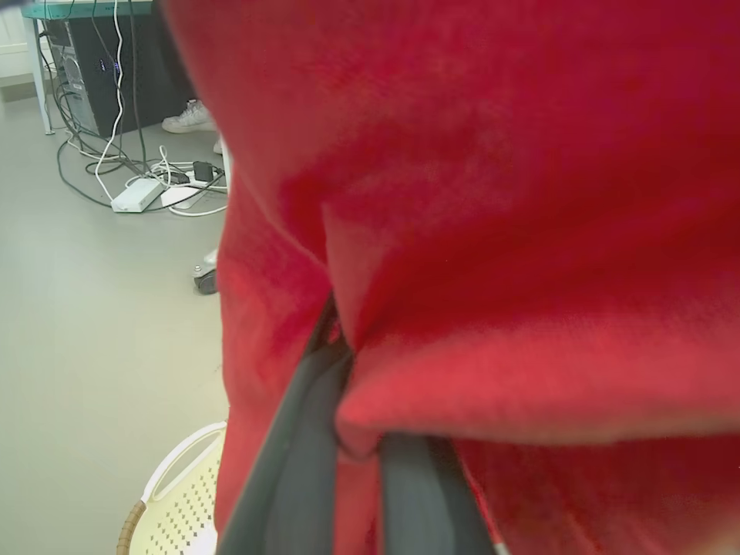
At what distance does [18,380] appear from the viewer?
64.4cm

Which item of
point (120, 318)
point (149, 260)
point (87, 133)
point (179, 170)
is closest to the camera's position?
point (120, 318)

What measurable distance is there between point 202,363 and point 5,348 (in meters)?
0.391

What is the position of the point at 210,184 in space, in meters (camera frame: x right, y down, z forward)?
(-0.561, -0.326, 1.300)

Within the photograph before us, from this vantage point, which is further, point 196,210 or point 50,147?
point 50,147

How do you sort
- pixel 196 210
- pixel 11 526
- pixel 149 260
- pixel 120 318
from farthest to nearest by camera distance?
pixel 196 210 → pixel 149 260 → pixel 120 318 → pixel 11 526

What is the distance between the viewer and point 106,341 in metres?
0.736

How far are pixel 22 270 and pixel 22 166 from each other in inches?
29.39

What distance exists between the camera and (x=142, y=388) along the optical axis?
660mm

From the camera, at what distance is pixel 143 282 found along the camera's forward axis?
883mm

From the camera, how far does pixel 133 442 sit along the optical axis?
583mm

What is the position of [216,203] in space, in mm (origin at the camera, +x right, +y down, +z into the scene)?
(-505, -245, 1219)

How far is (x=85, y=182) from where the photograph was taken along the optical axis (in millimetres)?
1256

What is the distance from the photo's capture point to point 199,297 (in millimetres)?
863

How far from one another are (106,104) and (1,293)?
3.456 feet

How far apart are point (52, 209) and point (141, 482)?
1.007 metres

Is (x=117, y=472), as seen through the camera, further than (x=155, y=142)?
No

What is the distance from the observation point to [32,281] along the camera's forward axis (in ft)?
2.796

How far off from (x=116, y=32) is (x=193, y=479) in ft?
5.681

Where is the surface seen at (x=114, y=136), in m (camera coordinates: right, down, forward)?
(-1.107, -0.613, 1.567)

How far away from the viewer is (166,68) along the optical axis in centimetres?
165.9

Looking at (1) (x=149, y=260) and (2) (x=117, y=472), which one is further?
(1) (x=149, y=260)

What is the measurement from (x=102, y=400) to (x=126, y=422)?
0.070 m
